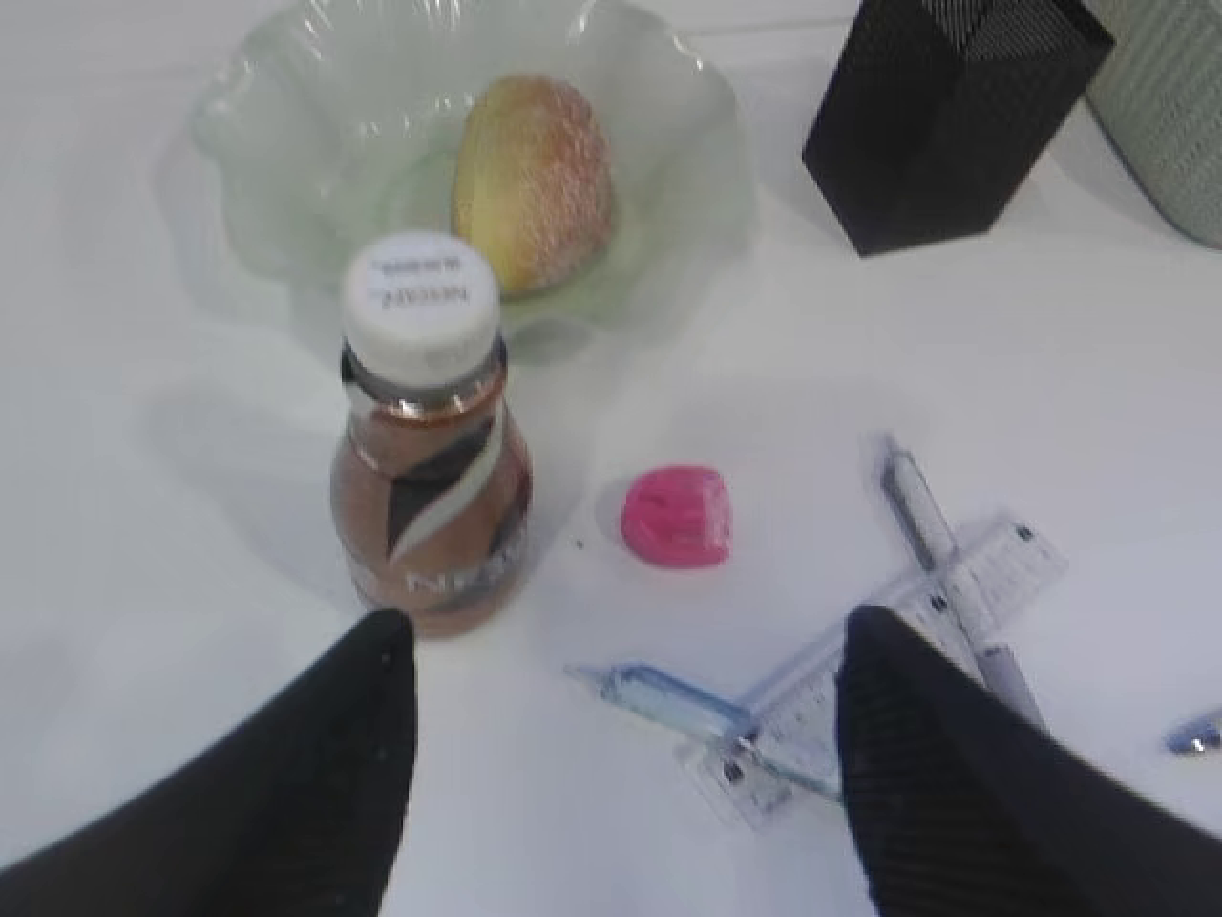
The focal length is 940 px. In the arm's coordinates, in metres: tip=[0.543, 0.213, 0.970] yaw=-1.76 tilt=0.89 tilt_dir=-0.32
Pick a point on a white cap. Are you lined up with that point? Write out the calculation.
White cap: pixel (422, 295)
Going straight down, the gripper lands at: (515, 846)
Offset right in the picture ≈ -0.036 m
Offset up in the picture ≈ 0.086 m
Picture right, in the arm's axes = (cos(yaw), sin(yaw)) = (cos(-1.76), sin(-1.76)) = (-0.188, -0.982)
Picture up, in the arm's axes = (-sin(yaw), cos(yaw)) = (0.982, -0.188)
Move = offset right · picture right + offset up · picture up = -0.036 · (-0.188, -0.982) + 0.086 · (0.982, -0.188) = (0.091, 0.019) m
Goal = tip + move = (0.543, 0.213) + (0.091, 0.019) = (0.634, 0.232) m
Length of the move = √(0.091² + 0.019²) = 0.093 m
Lined up (within 0.02 m)? 0.093 ≥ 0.02, so no
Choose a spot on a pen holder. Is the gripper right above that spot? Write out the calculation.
Pen holder: pixel (948, 96)
Going straight down, the gripper lands at: (515, 846)
Offset right in the picture ≈ 0.144 m
Offset up in the picture ≈ 0.261 m
Picture right, in the arm's axes = (cos(yaw), sin(yaw)) = (cos(-1.76), sin(-1.76)) = (-0.188, -0.982)
Picture up, in the arm's axes = (-sin(yaw), cos(yaw)) = (0.982, -0.188)
Move = offset right · picture right + offset up · picture up = 0.144 · (-0.188, -0.982) + 0.261 · (0.982, -0.188) = (0.229, -0.190) m
Goal = tip + move = (0.543, 0.213) + (0.229, -0.190) = (0.772, 0.023) m
Length of the move = √(0.229² + (-0.190)²) = 0.298 m
Lined up (within 0.02 m)? 0.298 ≥ 0.02, so no
